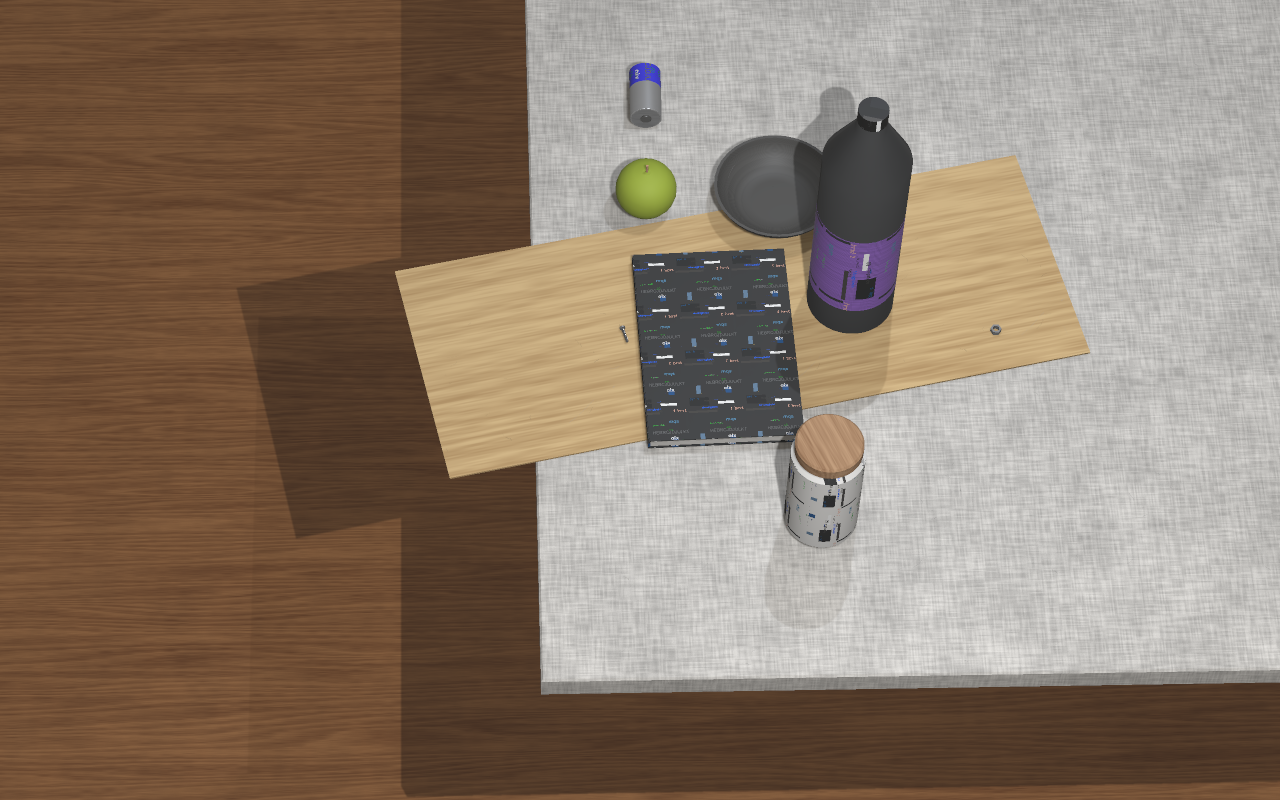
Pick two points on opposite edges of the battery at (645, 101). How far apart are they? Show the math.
Actual size: about 6.9 cm
Edges: (644, 63), (646, 127)
Size in the image = sqrt((646 - 644)^2 + (127 - 63)^2) = 64 px
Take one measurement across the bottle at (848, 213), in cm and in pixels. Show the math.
Actual size: about 8.7 cm
Edges: (816, 209), (904, 220)
Size in the image = sqrt((904 - 816)^2 + (220 - 209)^2) = 89 px
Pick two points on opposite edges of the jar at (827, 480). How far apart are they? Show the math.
Actual size: about 6.9 cm
Edges: (788, 476), (861, 484)
Size in the image = sqrt((861 - 788)^2 + (484 - 476)^2) = 73 px
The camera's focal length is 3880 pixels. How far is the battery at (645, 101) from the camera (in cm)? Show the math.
Distance = focal length * actual size / size in the image = 3880 * 6.9 / 64 = 418.3 cm
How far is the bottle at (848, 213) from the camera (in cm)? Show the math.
Distance = focal length * actual size / size in the image = 3880 * 8.7 / 89 = 379.3 cm
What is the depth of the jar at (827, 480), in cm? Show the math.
Distance = focal length * actual size / size in the image = 3880 * 6.9 / 73 = 366.7 cm
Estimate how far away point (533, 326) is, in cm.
390.4
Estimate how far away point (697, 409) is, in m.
3.839
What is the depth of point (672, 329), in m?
3.891
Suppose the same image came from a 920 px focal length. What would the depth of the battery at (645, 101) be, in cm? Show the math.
Distance = focal length * actual size / size in the image = 920 * 6.9 / 64 = 99.2 cm
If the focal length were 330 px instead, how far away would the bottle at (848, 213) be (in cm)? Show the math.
Distance = focal length * actual size / size in the image = 330 * 8.7 / 89 = 32.3 cm
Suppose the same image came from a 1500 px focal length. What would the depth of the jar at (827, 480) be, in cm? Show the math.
Distance = focal length * actual size / size in the image = 1500 * 6.9 / 73 = 141.8 cm
